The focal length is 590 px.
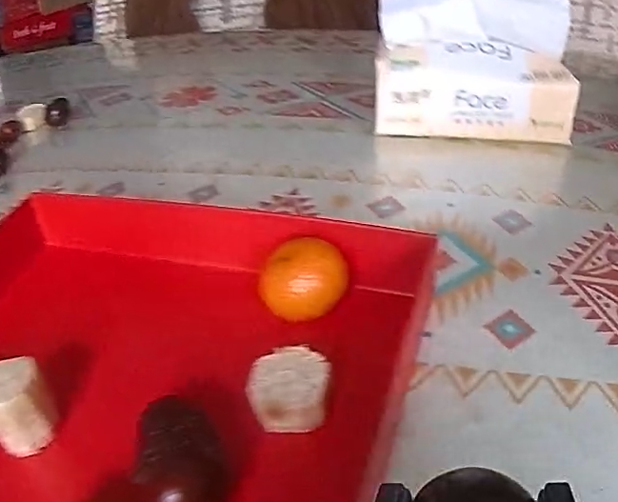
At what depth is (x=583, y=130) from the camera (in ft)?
1.371

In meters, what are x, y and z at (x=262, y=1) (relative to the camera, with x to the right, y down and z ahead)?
(-0.093, -0.388, 0.863)

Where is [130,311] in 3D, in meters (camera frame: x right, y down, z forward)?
(-0.087, 0.025, 0.273)

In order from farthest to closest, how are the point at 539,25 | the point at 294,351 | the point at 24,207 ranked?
1. the point at 539,25
2. the point at 24,207
3. the point at 294,351

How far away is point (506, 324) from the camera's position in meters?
0.247

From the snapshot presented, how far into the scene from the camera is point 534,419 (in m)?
0.202

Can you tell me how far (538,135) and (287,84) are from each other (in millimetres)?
234

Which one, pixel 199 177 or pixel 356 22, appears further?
pixel 356 22

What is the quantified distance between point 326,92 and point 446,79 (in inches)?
5.68

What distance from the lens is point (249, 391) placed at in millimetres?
206

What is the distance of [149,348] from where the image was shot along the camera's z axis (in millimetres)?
251

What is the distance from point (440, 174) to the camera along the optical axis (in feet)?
1.186

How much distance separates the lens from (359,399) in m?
0.217

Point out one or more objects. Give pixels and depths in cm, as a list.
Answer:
- tissue box (478, 92): 37.3 cm
- orange (304, 275): 23.9 cm
- red tray (97, 226): 30.7 cm

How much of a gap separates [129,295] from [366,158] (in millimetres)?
181

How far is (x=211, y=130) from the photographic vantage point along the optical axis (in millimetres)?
445

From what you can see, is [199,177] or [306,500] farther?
[199,177]

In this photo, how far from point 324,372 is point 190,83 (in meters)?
0.415
